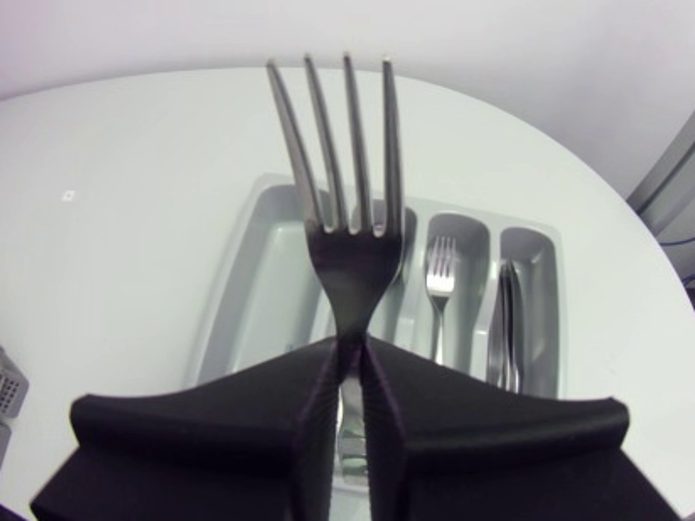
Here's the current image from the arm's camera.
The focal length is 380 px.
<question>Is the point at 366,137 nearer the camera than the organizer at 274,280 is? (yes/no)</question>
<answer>no</answer>
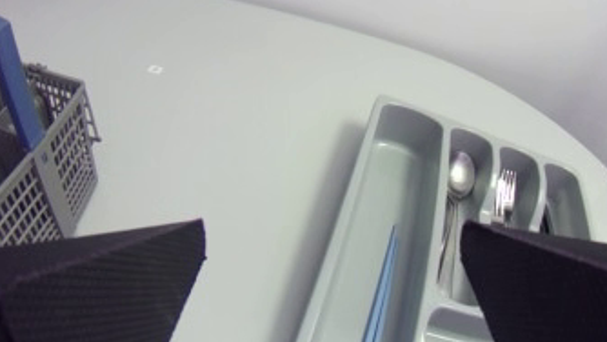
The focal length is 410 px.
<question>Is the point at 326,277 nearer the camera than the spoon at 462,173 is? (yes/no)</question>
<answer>yes</answer>
